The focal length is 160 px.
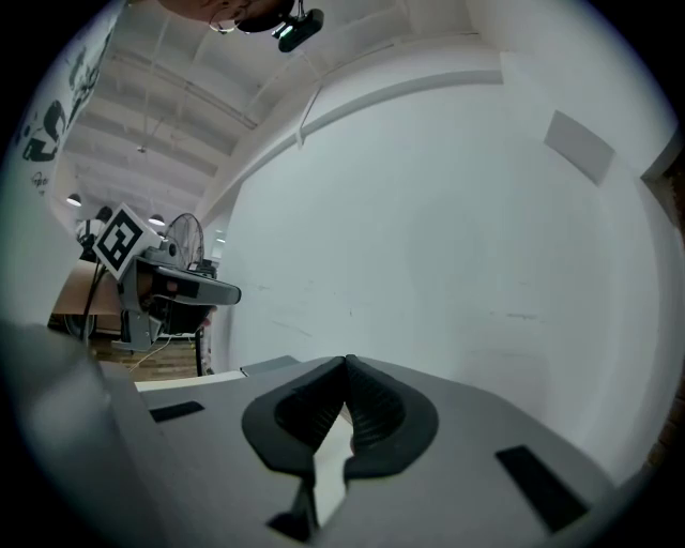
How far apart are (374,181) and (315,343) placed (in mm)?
686

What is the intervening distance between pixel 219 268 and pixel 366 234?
5.370ft

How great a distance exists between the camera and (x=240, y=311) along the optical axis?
101.2cm

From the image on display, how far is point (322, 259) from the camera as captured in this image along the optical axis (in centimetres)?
65.8

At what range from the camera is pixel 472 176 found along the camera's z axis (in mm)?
392

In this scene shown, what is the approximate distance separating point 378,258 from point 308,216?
43.5cm

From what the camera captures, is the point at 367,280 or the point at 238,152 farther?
the point at 238,152

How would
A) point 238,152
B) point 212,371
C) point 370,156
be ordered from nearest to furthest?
point 370,156 < point 212,371 < point 238,152

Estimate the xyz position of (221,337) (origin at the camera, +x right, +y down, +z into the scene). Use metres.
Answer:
(-1.118, 0.585, 1.205)

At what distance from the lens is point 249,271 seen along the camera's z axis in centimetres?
101.4

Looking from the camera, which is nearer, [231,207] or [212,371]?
[212,371]

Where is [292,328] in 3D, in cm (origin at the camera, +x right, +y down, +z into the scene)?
(-23.1, 24.6, 68.9)

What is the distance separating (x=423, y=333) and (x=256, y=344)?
892 millimetres

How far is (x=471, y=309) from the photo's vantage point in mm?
354

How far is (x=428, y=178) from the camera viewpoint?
473 millimetres

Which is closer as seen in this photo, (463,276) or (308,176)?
(463,276)

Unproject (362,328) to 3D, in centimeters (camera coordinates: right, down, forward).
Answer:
(5.9, 17.9, 51.2)

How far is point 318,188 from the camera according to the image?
766 mm

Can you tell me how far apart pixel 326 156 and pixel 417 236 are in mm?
706

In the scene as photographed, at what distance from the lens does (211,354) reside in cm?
136.0

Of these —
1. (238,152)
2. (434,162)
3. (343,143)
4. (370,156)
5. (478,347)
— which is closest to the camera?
(478,347)

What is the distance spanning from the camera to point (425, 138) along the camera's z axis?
496mm

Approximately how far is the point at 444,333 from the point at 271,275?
0.83 metres
